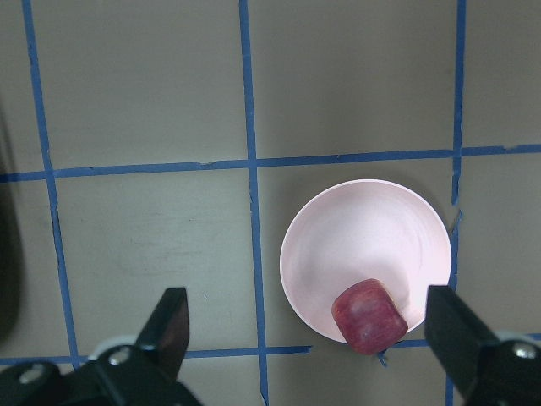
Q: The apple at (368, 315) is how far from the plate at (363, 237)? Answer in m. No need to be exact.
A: Approximately 0.10 metres.
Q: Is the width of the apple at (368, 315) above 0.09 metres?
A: No.
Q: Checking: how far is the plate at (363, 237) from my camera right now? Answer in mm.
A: Approximately 474 millimetres.
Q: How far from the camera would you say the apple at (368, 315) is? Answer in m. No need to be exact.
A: Approximately 0.42 metres.
